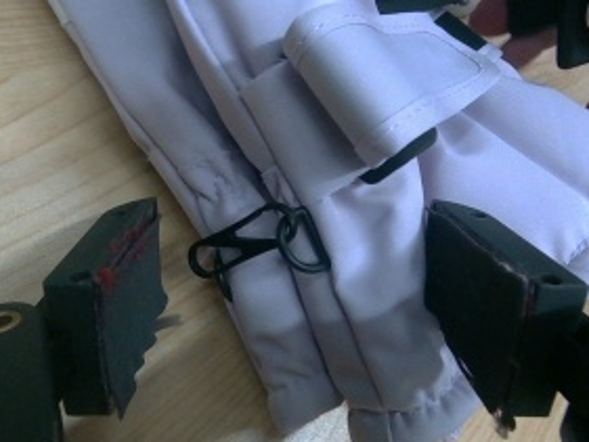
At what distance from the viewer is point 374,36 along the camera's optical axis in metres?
0.087

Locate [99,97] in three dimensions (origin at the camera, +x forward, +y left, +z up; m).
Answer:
(0.119, 0.053, 0.034)

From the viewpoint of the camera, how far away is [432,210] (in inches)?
3.65

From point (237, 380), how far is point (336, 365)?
0.029 meters

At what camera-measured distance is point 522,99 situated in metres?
0.125

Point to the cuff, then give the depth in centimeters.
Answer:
[351,313], 8.9 centimeters

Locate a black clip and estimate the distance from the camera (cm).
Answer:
(256, 248), 9.0 cm

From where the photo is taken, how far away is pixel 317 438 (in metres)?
0.112

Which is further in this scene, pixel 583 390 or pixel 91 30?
pixel 91 30

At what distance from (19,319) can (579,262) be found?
0.349ft

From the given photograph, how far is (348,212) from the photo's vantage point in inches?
3.59

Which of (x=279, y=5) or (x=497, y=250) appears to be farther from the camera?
(x=279, y=5)

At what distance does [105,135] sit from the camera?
11.5cm

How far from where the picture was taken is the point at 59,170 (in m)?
0.105

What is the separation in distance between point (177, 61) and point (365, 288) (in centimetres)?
6.2

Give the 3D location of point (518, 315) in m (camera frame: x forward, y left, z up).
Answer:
(0.071, -0.033, -0.014)

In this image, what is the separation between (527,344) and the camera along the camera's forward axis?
7.1 cm

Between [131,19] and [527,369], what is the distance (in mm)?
101
